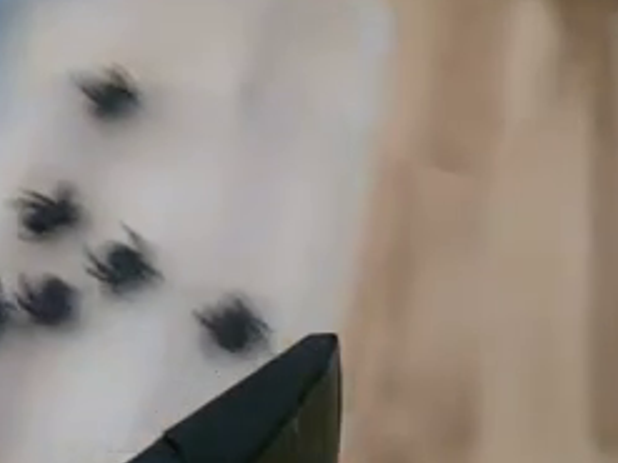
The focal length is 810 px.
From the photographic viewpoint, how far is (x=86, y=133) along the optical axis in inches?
15.51

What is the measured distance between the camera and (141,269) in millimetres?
355

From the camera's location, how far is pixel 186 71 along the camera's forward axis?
1.350 feet

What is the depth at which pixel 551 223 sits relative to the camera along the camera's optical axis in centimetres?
36.1

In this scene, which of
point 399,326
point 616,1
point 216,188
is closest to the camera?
point 399,326

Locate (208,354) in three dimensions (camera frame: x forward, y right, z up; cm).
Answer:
(33.5, -3.9, -4.9)

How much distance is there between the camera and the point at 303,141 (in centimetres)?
38.8

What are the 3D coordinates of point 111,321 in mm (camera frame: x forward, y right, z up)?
(344, -78, -37)

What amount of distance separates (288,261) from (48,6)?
0.187 meters

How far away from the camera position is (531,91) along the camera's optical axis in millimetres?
402

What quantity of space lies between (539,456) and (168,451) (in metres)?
0.263

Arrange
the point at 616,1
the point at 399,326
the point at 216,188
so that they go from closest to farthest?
the point at 399,326 → the point at 216,188 → the point at 616,1

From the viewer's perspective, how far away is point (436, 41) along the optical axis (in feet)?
1.383

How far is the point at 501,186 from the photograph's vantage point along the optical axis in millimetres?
373

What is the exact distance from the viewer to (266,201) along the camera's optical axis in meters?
0.371

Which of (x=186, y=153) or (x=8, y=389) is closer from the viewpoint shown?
(x=8, y=389)

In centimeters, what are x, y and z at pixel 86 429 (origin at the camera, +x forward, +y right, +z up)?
(32.2, -8.3, -7.5)

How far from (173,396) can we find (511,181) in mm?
178

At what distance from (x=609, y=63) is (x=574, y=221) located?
0.339 feet

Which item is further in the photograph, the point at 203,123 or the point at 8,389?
the point at 203,123

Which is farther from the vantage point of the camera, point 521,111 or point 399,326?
point 521,111

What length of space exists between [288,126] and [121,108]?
0.080 metres

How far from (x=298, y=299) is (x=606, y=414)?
13.5 cm
